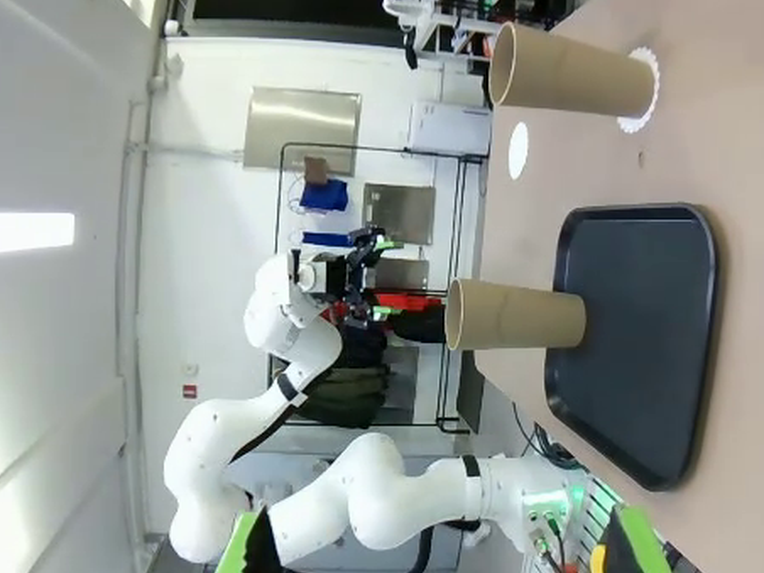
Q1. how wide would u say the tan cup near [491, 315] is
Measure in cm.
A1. 6.9

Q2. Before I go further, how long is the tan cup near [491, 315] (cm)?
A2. 16.8

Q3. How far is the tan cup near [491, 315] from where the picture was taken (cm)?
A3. 68.1

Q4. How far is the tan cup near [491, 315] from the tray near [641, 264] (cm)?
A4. 17.8

